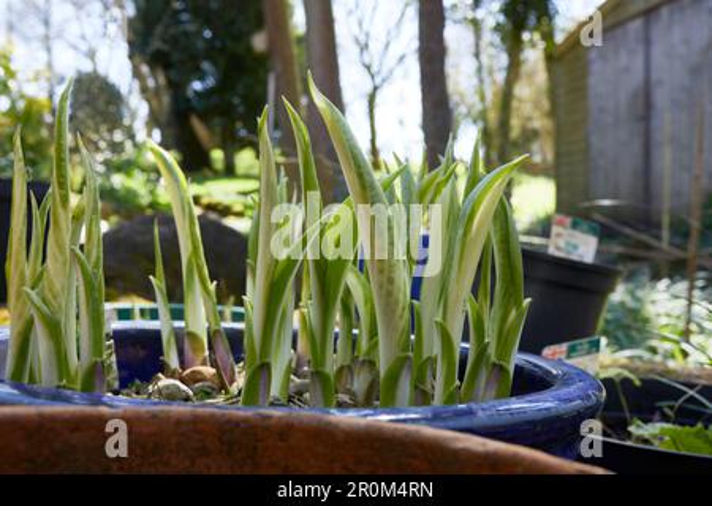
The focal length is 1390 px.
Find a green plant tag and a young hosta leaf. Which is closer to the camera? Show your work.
Green plant tag: pixel (578, 353), depth ≈ 145.2 cm
Young hosta leaf: pixel (378, 268), depth ≈ 96.7 cm
Comparison: 96.7 < 145.2
Closer: young hosta leaf
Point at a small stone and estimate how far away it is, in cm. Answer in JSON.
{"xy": [170, 389], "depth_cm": 105.2}
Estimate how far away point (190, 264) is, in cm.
110.8
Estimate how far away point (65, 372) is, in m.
1.02
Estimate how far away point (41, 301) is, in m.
1.01
